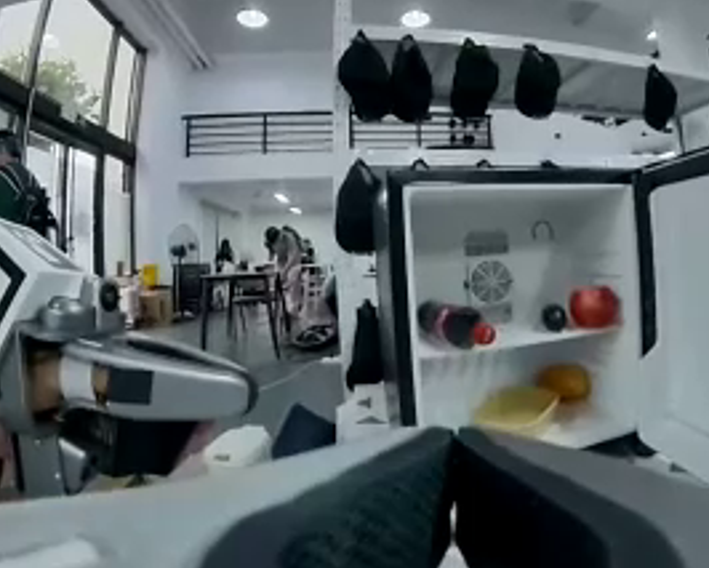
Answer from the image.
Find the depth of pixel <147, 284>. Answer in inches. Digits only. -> 233
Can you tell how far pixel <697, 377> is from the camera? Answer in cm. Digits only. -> 42
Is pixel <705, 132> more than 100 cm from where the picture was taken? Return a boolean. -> true
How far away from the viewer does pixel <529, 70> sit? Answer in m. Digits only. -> 1.12
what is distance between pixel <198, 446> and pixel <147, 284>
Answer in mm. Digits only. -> 6362
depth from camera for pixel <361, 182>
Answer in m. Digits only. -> 1.13
